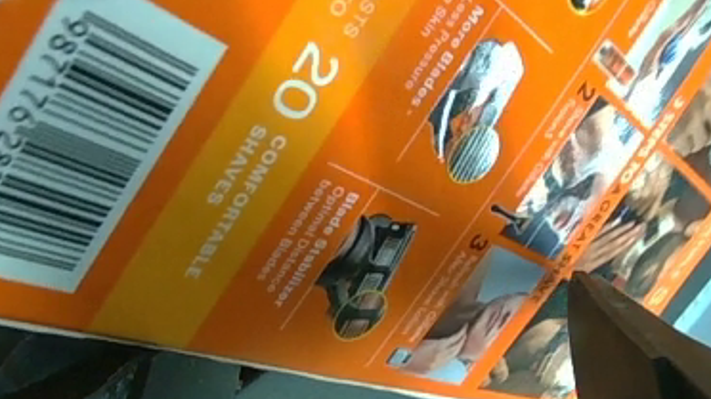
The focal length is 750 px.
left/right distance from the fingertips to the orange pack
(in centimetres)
left by 1.3 cm
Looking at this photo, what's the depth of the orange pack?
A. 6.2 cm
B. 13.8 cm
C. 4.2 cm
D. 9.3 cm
D
